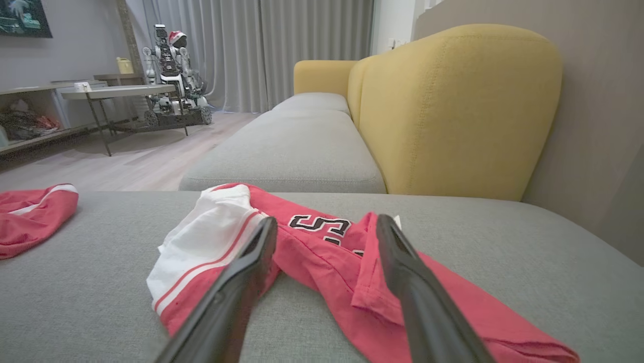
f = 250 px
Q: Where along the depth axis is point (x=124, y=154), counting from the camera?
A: About 1859 millimetres.
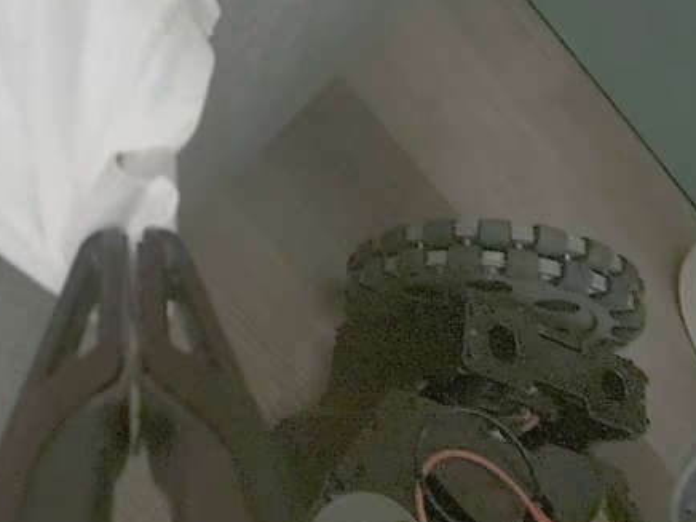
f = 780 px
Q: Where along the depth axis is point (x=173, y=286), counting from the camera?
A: About 94 millimetres.
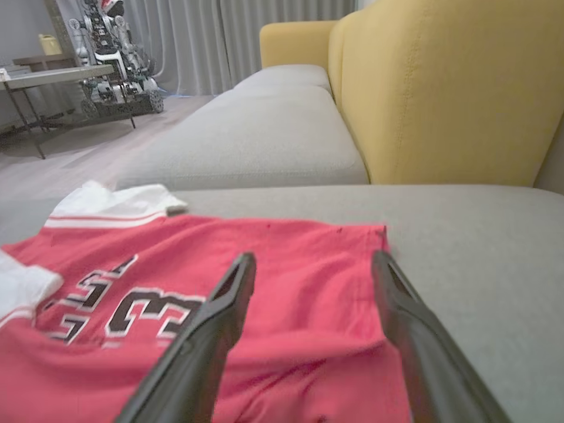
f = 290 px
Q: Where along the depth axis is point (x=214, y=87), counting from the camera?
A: About 3658 millimetres.
